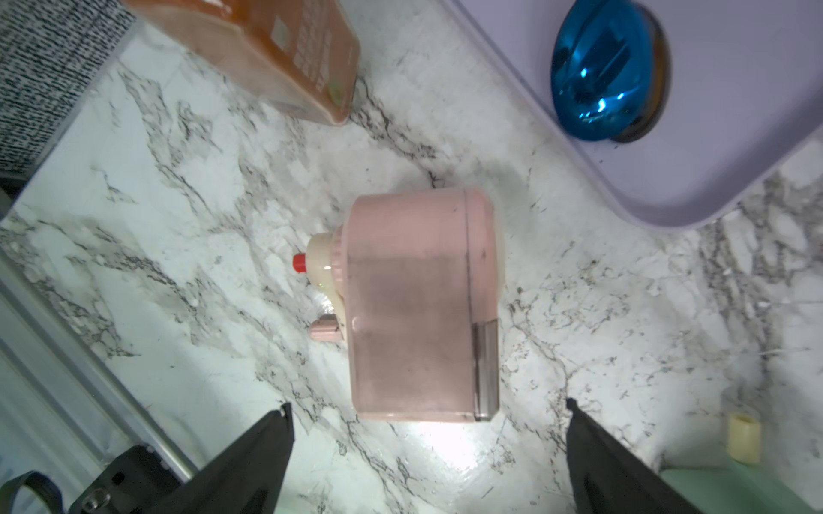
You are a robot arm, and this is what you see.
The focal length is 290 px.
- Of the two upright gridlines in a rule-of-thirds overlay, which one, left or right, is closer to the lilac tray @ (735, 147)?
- Right
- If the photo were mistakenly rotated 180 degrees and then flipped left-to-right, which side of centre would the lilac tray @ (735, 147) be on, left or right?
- Right
